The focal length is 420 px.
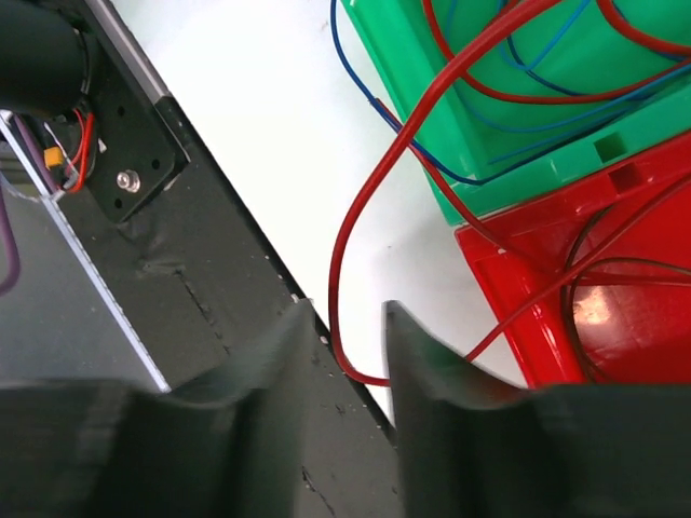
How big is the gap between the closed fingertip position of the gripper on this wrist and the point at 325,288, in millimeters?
92

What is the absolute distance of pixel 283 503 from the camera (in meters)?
0.080

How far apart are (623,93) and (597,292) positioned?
87 millimetres

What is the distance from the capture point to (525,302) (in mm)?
166

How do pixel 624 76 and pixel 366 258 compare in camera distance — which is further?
pixel 366 258

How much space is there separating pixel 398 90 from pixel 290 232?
10.3 cm

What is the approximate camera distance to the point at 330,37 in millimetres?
218

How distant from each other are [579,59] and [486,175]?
70mm

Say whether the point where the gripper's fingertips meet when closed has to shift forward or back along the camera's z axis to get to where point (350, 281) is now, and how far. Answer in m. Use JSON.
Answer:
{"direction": "forward", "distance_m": 0.086}

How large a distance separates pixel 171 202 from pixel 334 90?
123mm

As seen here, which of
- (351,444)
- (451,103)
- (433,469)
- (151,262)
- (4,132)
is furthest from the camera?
(4,132)

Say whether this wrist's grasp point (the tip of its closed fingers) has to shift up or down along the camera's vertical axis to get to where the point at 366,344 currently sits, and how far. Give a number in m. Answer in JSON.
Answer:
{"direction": "down", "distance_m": 0.030}

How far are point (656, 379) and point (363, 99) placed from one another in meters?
0.193

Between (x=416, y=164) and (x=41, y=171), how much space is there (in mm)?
269

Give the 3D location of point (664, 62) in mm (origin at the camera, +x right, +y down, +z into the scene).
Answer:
(129, -82, 171)

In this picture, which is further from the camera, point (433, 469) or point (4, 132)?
point (4, 132)

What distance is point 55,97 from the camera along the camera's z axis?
242 mm

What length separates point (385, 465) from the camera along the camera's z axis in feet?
0.799

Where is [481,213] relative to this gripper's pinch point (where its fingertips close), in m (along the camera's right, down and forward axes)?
(0.050, -0.035, 0.008)

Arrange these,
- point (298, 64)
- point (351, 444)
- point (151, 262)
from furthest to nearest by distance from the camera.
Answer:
point (151, 262) → point (351, 444) → point (298, 64)

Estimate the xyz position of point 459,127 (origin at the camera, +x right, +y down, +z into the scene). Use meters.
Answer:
(0.042, -0.052, 0.163)

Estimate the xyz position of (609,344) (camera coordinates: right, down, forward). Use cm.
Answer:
(12.0, 3.8, 19.4)

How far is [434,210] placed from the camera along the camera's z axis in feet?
0.703

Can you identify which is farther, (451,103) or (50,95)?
(50,95)

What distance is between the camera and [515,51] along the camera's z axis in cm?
18.7

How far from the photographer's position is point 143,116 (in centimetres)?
25.1

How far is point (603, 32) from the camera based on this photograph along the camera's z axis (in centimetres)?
17.7
